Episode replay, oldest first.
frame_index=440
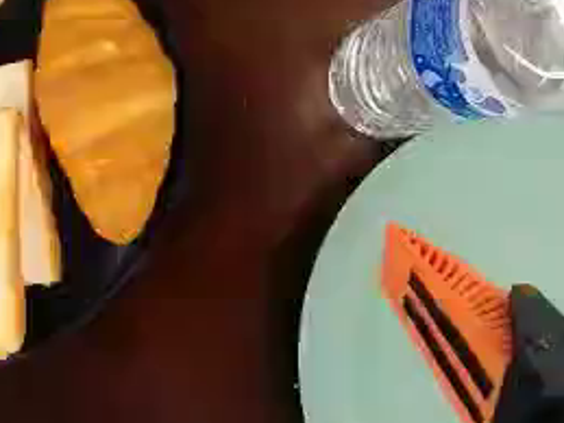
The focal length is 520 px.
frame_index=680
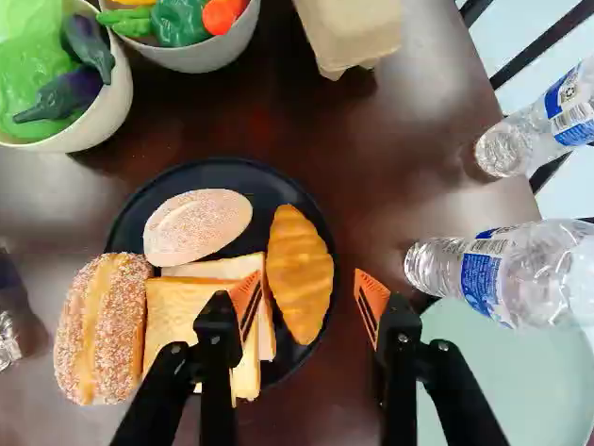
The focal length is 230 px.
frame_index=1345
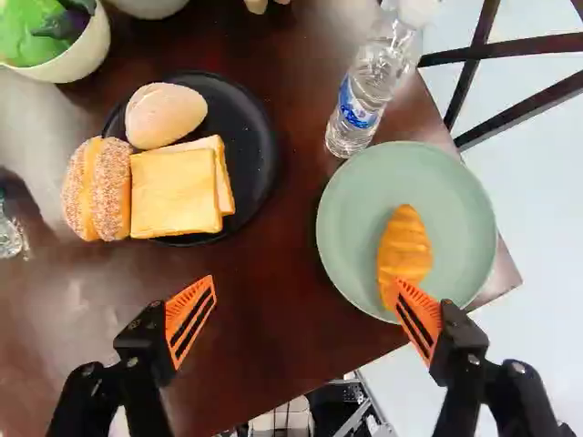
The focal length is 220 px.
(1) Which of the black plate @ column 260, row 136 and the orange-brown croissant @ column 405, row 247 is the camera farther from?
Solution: black plate
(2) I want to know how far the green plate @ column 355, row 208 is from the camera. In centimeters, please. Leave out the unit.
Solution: 31.2
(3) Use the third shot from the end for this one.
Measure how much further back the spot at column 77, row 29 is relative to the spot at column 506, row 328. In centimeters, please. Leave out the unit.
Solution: 7.9
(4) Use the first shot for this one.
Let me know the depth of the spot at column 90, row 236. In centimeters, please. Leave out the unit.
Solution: 25.8
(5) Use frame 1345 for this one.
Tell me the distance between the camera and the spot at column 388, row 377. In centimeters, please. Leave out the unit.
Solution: 97.2
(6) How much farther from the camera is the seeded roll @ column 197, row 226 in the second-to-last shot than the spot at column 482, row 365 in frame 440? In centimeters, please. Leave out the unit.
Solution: 6.7
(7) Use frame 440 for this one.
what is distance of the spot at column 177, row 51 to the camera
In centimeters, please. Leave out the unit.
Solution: 25.7
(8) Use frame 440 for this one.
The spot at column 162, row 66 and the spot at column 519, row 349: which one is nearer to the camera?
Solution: spot at column 519, row 349
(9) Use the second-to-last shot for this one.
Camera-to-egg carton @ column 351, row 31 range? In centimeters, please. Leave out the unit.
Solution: 21.8
